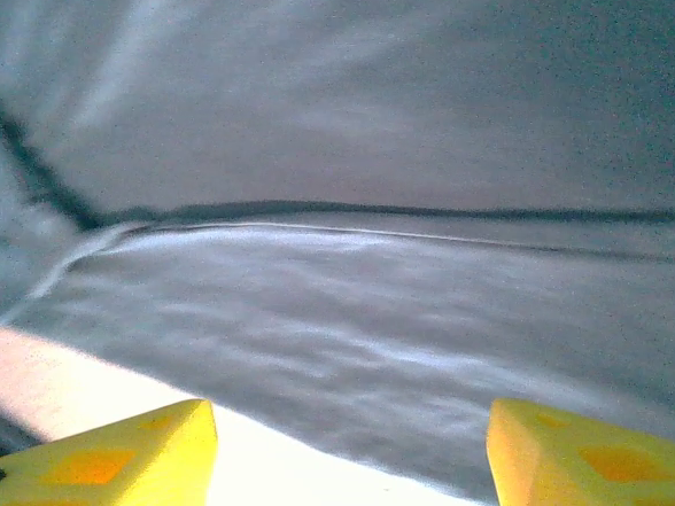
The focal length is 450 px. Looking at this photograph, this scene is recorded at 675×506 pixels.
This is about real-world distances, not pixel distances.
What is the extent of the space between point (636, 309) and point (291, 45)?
174 millimetres

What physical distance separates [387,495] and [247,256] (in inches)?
5.53

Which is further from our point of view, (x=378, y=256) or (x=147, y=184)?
(x=147, y=184)

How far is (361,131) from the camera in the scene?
19.2cm

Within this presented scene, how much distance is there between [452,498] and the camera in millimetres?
203

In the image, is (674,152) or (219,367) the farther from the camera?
(219,367)

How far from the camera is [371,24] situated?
18.0 centimetres

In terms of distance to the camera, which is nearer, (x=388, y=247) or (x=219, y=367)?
(x=388, y=247)

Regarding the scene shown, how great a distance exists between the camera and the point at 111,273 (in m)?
0.31

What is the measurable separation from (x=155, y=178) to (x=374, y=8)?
160 millimetres

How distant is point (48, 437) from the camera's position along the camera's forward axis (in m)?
0.41

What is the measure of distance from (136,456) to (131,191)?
243 mm

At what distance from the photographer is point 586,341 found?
161 millimetres

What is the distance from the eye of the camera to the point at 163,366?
298mm

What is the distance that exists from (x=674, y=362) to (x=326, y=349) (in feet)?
0.46

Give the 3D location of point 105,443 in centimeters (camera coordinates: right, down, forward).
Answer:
(-3.7, 3.1, 7.2)

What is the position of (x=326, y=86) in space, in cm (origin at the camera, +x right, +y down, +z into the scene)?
(-0.5, -7.3, 19.6)

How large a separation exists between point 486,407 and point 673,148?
11.7 centimetres

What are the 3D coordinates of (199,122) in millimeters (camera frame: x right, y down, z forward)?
(-73, -69, 239)

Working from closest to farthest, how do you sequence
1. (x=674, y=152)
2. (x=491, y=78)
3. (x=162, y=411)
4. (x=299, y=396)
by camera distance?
1. (x=162, y=411)
2. (x=674, y=152)
3. (x=491, y=78)
4. (x=299, y=396)

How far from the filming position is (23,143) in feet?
1.10

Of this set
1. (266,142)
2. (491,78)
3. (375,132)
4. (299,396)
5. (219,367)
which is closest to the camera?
(491,78)

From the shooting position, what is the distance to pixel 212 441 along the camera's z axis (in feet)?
0.31
